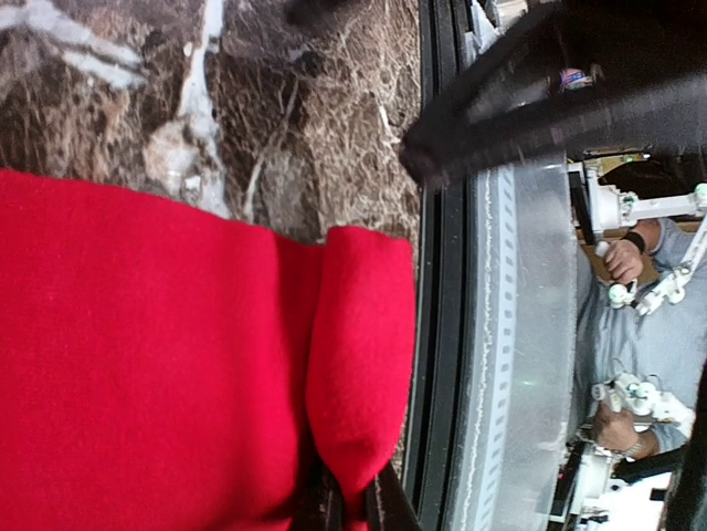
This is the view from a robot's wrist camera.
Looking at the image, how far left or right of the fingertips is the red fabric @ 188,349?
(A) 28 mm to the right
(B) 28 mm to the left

B

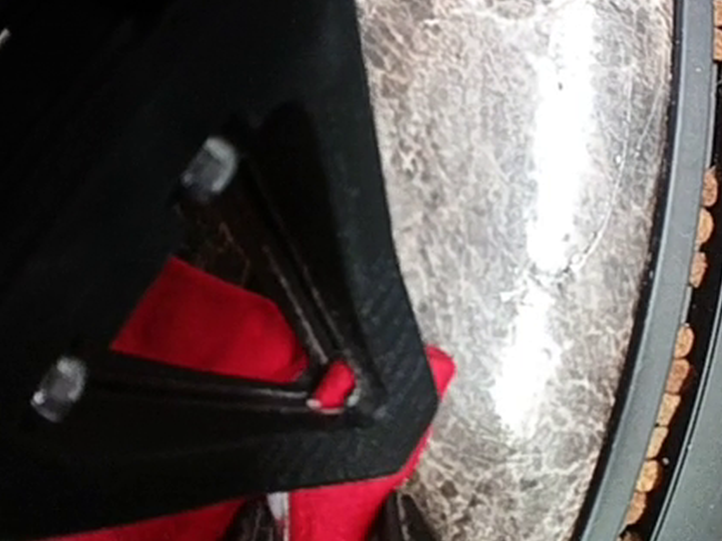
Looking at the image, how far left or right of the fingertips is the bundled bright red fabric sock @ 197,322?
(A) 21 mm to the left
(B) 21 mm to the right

A

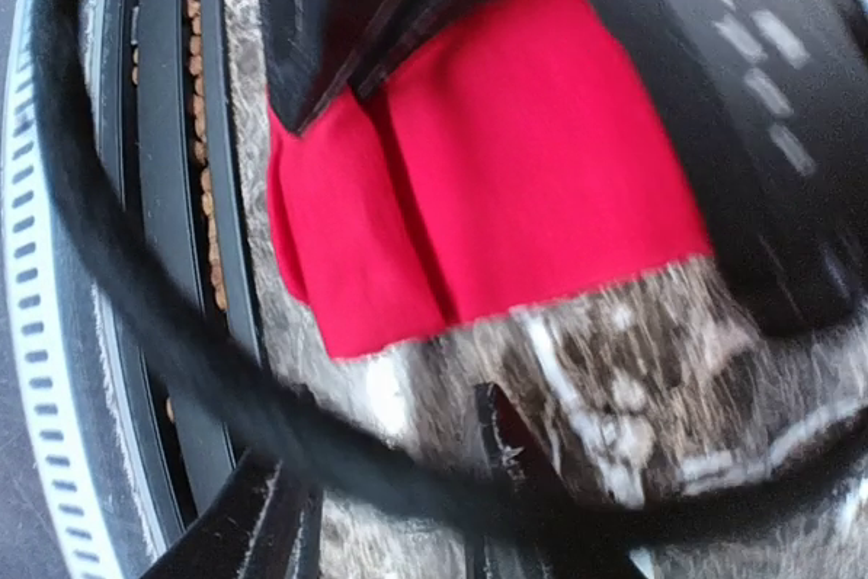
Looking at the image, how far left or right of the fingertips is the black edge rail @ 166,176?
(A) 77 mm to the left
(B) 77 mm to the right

A

